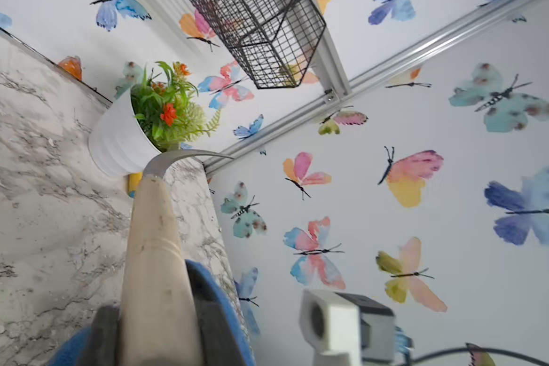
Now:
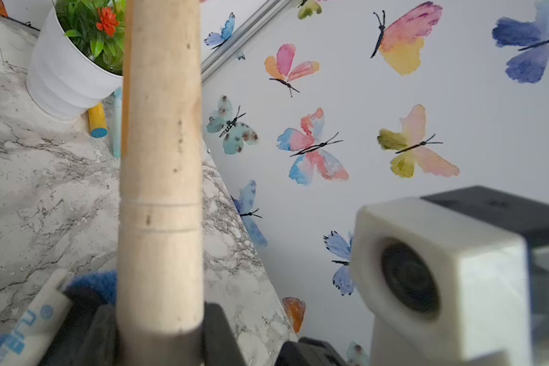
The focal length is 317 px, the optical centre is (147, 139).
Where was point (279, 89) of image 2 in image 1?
[292, 190]
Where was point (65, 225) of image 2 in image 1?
[99, 268]
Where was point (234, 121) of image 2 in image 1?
[247, 207]
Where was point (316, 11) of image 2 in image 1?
[334, 131]
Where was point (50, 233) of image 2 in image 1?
[87, 273]
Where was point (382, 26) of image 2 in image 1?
[390, 160]
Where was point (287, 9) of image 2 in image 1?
[309, 123]
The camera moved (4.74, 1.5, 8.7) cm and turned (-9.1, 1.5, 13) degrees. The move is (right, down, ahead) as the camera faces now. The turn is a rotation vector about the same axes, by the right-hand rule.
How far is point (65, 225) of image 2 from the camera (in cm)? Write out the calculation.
In image 1: (99, 268)
Lens distortion: small, but non-square pixels can throw off triangulation
Depth ≈ 36.7 cm
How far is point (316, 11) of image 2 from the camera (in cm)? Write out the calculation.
In image 1: (334, 131)
Lens distortion: small, but non-square pixels can throw off triangulation
Depth ≈ 66.1 cm
